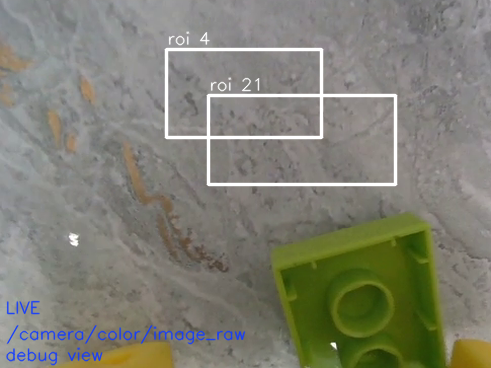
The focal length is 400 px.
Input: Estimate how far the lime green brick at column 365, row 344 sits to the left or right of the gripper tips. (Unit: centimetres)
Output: Right 1.2 centimetres.
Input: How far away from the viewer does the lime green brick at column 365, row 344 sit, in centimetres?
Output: 8.8 centimetres.
